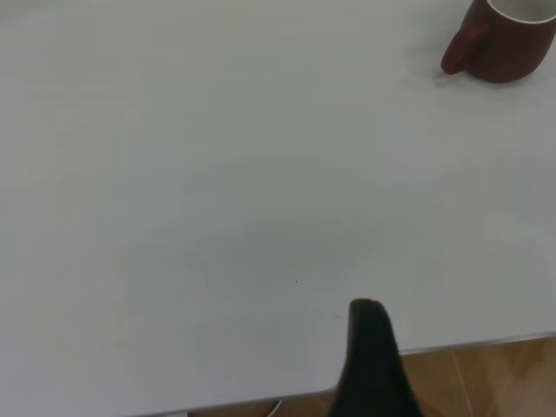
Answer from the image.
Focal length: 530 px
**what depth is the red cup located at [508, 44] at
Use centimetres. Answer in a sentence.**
Seen from the camera, the red cup located at [508, 44] lies at a depth of 53.3 centimetres.

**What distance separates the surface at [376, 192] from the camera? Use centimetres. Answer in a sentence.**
The camera's distance to the surface at [376, 192] comes out to 53.6 centimetres.

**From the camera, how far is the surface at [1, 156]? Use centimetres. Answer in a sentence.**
The surface at [1, 156] is at a depth of 56.0 centimetres.

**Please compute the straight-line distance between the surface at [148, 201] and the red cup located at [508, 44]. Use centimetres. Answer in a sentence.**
Measured point to point, the surface at [148, 201] and the red cup located at [508, 44] are 39.0 centimetres apart.

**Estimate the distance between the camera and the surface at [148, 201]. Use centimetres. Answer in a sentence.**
Measured from the camera, the surface at [148, 201] is 53.5 centimetres away.

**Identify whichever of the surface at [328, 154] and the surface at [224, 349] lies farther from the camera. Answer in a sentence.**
Between the surface at [328, 154] and the surface at [224, 349], the more distant from the lens is the surface at [328, 154].

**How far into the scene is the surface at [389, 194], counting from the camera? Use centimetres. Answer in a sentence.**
Looking through the camera, the surface at [389, 194] is about 53.5 centimetres away.

